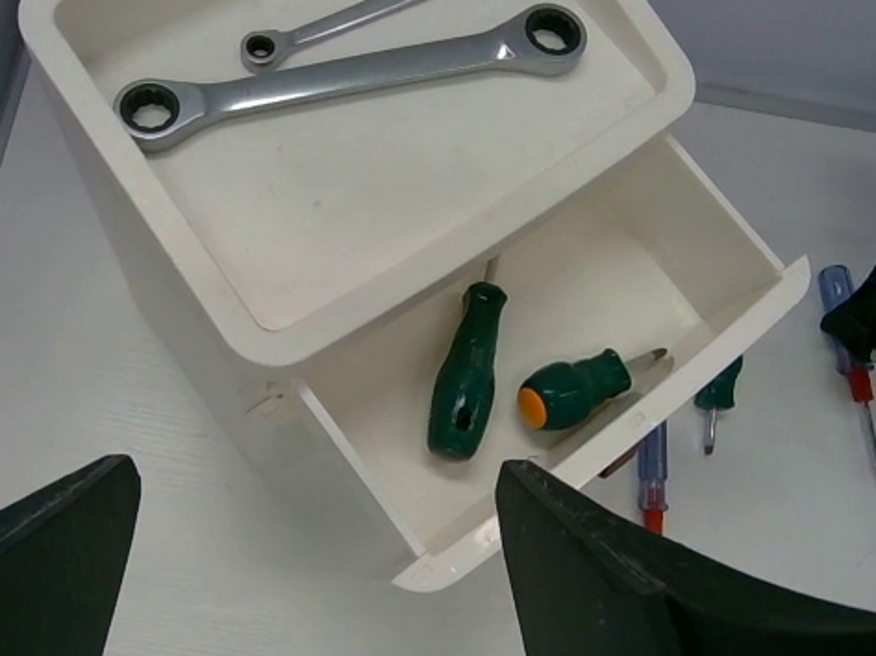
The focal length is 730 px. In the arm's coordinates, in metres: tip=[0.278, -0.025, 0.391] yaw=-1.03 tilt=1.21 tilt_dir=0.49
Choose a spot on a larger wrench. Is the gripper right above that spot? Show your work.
Larger wrench: at (543, 39)
Spot straight below the gripper: (271, 588)
Gap right in the picture ≈ 0.121 m
Gap up in the picture ≈ 0.250 m
Picture right, in the arm's axes = (cos(yaw), sin(yaw)) = (cos(-1.03), sin(-1.03)) = (0.515, -0.857)
Picture up, in the arm's axes = (-sin(yaw), cos(yaw)) = (0.857, 0.515)
Move = gap right × picture right + gap up × picture up = 0.121 × (0.515, -0.857) + 0.250 × (0.857, 0.515) = (0.277, 0.025) m
Goal = tip + move = (0.278, -0.025) + (0.277, 0.025) = (0.555, 0.000) m
Distance to move = √(0.277² + 0.025²) = 0.278 m
Lined up (within 0.02 m)? 0.278 ≥ 0.02, so no
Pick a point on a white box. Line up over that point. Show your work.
White box: at (300, 247)
Spot straight below the gripper: (271, 588)
Gap right in the picture ≈ 0.002 m
Gap up in the picture ≈ 0.130 m
Picture right, in the arm's axes = (cos(yaw), sin(yaw)) = (cos(-1.03), sin(-1.03)) = (0.515, -0.857)
Picture up, in the arm's axes = (-sin(yaw), cos(yaw)) = (0.857, 0.515)
Move = gap right × picture right + gap up × picture up = 0.002 × (0.515, -0.857) + 0.130 × (0.857, 0.515) = (0.112, 0.065) m
Goal = tip + move = (0.278, -0.025) + (0.112, 0.065) = (0.390, 0.040) m
Distance to move = √(0.112² + 0.065²) = 0.129 m
Lined up before moving (within 0.02 m)? 0.129 ≥ 0.02, so no
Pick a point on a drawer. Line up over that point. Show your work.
Drawer: at (645, 265)
Spot straight below the gripper: (271, 588)
Gap right in the picture ≈ 0.208 m
Gap up in the picture ≈ 0.173 m
Picture right, in the arm's axes = (cos(yaw), sin(yaw)) = (cos(-1.03), sin(-1.03)) = (0.515, -0.857)
Picture up, in the arm's axes = (-sin(yaw), cos(yaw)) = (0.857, 0.515)
Move = gap right × picture right + gap up × picture up = 0.208 × (0.515, -0.857) + 0.173 × (0.857, 0.515) = (0.255, -0.089) m
Goal = tip + move = (0.278, -0.025) + (0.255, -0.089) = (0.533, -0.114) m
Distance to move = √(0.255² + (-0.089)²) = 0.270 m
Lined up before moving (within 0.02 m)? 0.270 ≥ 0.02, so no
